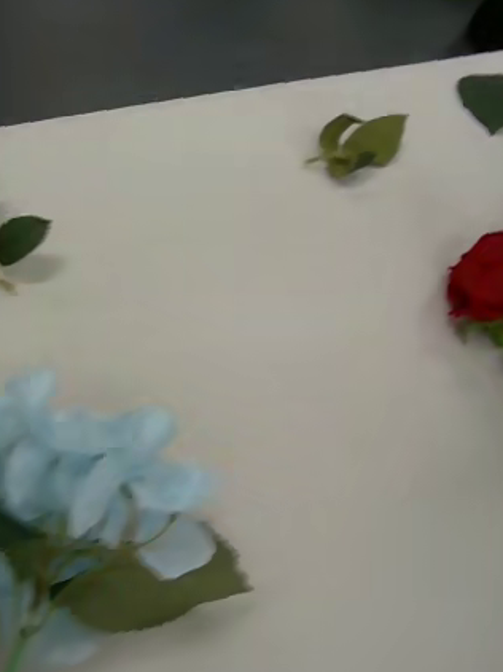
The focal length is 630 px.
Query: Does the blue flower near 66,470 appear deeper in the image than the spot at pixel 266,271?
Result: nope
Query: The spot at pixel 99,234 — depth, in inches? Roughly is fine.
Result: I'd say 18 inches.
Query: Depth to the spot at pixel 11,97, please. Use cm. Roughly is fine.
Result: Close to 164 centimeters.
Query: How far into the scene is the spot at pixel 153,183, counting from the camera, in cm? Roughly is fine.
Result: It's roughly 51 centimeters from the lens.
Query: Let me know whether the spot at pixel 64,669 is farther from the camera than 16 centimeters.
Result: yep
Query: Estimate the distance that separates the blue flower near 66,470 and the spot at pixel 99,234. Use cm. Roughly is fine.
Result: Roughly 23 centimeters.
